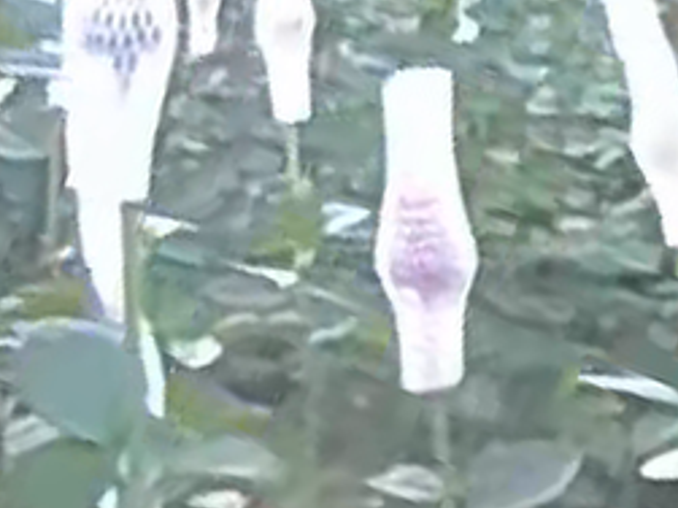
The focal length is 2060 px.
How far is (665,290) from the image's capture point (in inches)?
78.73

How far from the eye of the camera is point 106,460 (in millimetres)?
466

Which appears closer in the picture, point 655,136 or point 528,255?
point 655,136

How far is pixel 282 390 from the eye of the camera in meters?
0.967

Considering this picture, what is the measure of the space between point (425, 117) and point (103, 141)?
403mm

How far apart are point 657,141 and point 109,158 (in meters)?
0.356

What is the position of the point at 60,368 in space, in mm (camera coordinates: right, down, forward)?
(-64, 26, 473)

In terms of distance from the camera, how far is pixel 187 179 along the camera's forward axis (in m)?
0.961

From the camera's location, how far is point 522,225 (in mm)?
1946

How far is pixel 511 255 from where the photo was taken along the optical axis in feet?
6.445

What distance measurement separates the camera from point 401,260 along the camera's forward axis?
2.068 ft

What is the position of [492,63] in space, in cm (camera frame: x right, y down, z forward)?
(13.9, -17.2, 185.2)

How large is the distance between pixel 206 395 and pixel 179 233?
7.7cm

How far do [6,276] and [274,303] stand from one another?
1.218 feet

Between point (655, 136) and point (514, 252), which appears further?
point (514, 252)

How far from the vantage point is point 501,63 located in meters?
1.850

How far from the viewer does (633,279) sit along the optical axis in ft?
6.540

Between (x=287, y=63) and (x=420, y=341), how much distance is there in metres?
0.364

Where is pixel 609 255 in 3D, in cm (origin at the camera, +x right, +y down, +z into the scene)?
(25.9, 0.1, 196.8)
